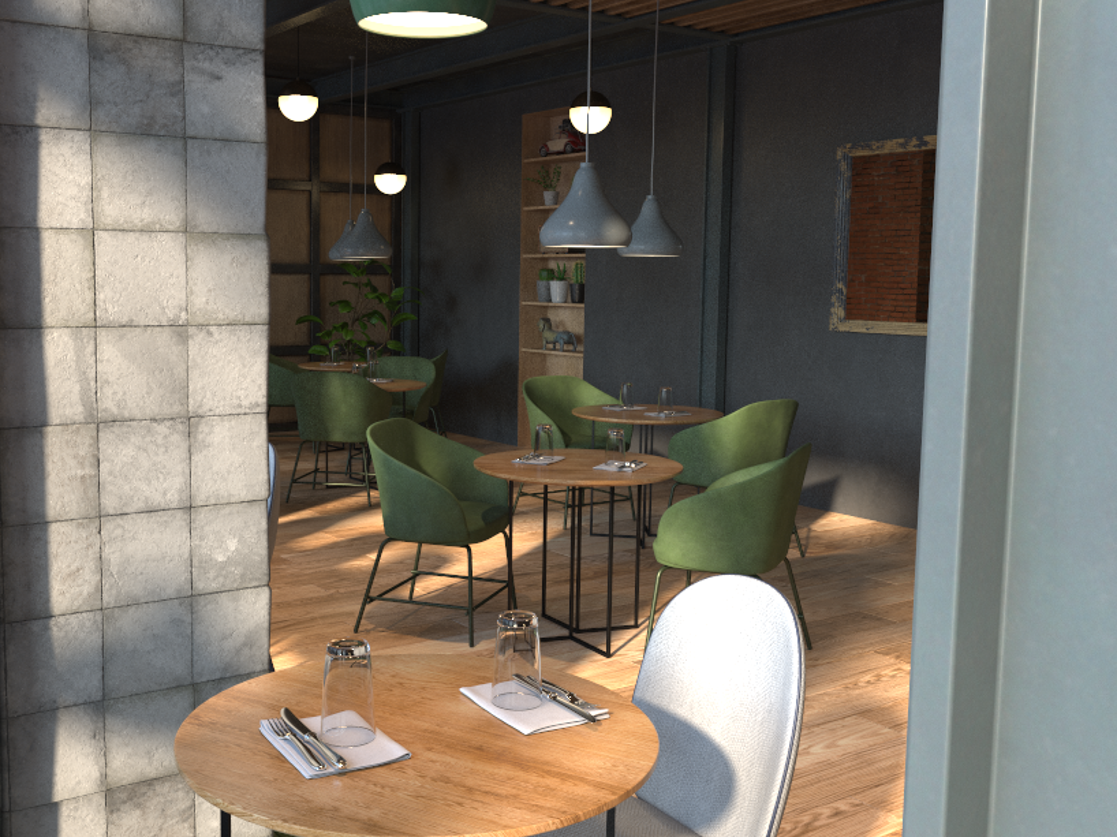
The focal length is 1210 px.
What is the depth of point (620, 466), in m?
4.596
